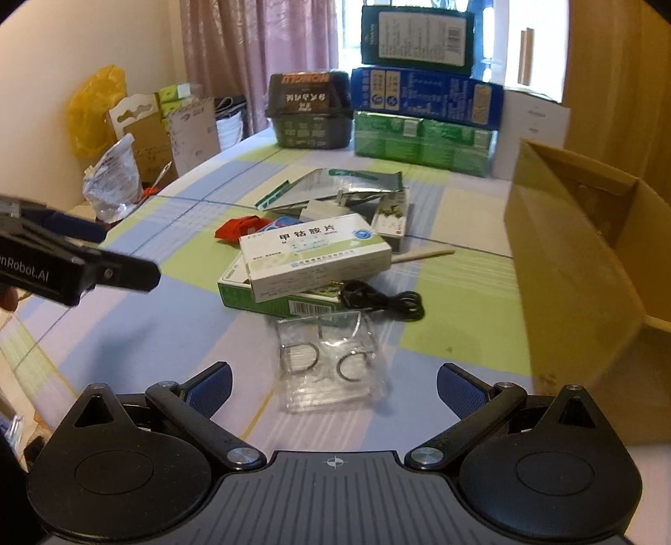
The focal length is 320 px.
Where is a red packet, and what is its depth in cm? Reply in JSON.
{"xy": [237, 227], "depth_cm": 36.2}
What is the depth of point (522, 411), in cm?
7.4
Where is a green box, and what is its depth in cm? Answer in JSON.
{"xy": [285, 300], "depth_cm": 25.9}
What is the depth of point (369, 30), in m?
0.403
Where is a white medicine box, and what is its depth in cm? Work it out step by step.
Location: (315, 256)
Edge pixels: (245, 270), (382, 238)
Size in pixels = √((382 - 245)² + (270 - 238)²) = 141 px
Physical size ≈ 11.7 cm
Distance from the camera = focal length × physical size / size in pixels = 320 × 11.7 / 141 = 26.6 cm
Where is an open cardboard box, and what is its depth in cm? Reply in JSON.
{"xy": [587, 260], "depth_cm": 15.5}
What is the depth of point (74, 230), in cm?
16.6
